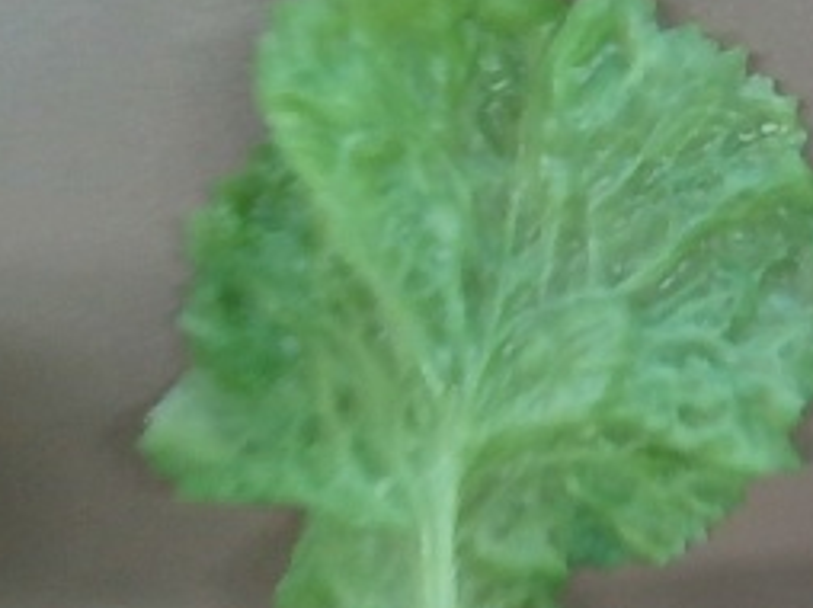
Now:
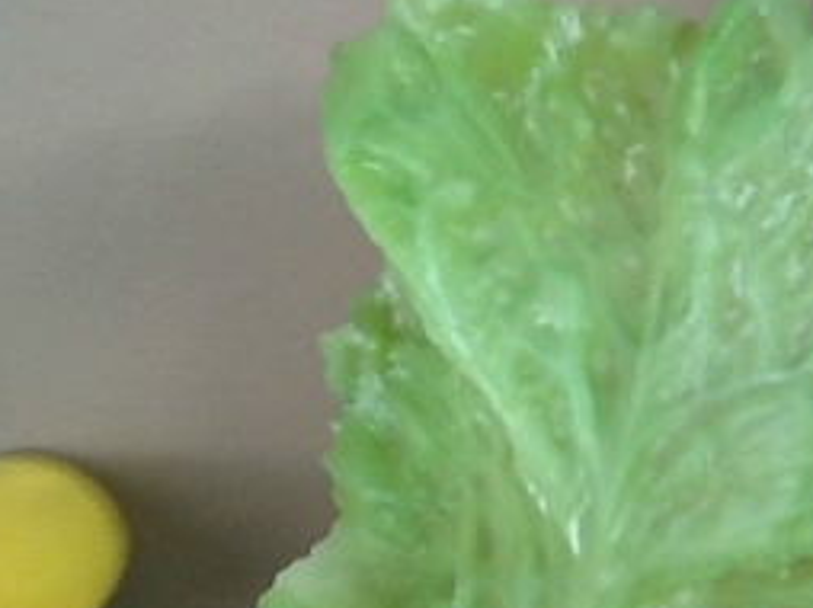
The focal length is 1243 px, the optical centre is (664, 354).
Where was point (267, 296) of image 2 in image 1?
[4, 87]
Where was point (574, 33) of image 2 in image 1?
moved
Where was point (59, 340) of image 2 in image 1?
out of view
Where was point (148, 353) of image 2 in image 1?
out of view
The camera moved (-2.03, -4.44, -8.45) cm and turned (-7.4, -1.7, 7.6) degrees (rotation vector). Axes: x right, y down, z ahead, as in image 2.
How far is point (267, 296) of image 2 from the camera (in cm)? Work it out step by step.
Same point in image 1: (4, 87)
Lens distortion: small
Corrected for the turn = (4, 87) rotated by (7.4, 1.7, -7.6) degrees = (-10, 10)
Disparity in y = 10 - 296 = -286 px
Pixels from centre = 10 - 354 = -344 px
Depth = (focal length * move down - pixels from centre * move ahead) / disparity = (1243 * (-4.44) - (-344) * (-8.45)) / (-286) = (-5518.92 - 2906.8) / (-286) = -8425.72 / (-286) = 29.5 cm
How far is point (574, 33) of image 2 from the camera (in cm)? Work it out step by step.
Same point in image 1: it moved, so can't triangulate
Depth ≈ 16.0 cm
